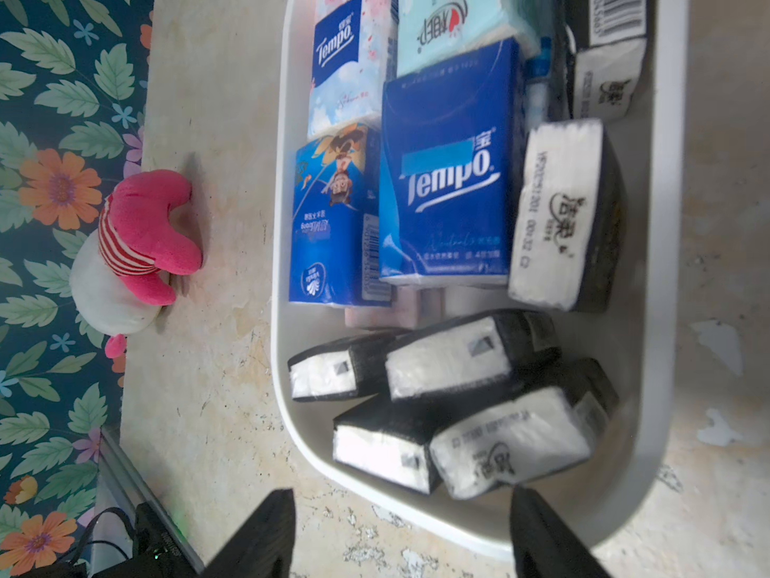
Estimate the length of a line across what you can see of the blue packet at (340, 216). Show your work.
Physical span ≈ 7.1 cm
Edges: (340, 131), (340, 305)
Apparent span = 305 - 131 = 174 px
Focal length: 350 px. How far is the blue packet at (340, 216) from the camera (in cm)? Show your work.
Distance from the camera = focal length * physical span / apparent span = 350 * 7.1 / 174 = 14.3 cm
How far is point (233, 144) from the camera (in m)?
0.339
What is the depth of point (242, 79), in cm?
33.4
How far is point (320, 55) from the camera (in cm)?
16.6
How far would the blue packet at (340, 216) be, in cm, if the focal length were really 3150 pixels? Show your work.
Distance from the camera = focal length * physical span / apparent span = 3150 * 7.1 / 174 = 128.5 cm
